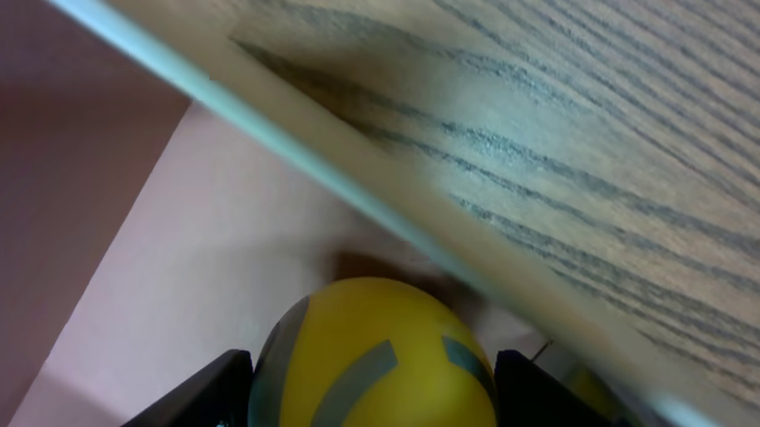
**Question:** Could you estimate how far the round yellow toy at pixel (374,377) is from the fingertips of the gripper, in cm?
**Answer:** 1.8 centimetres

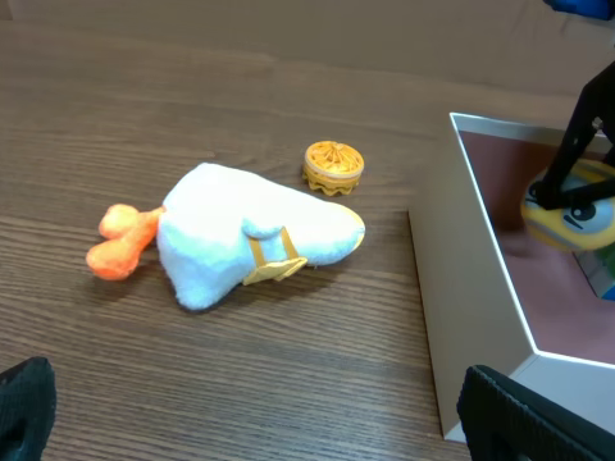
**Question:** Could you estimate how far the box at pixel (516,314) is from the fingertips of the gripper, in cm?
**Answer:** 13.1 centimetres

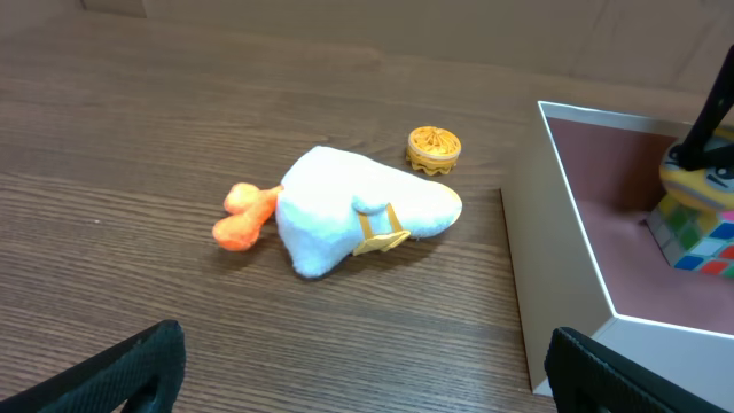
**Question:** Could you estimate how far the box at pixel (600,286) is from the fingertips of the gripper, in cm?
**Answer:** 12.7 centimetres

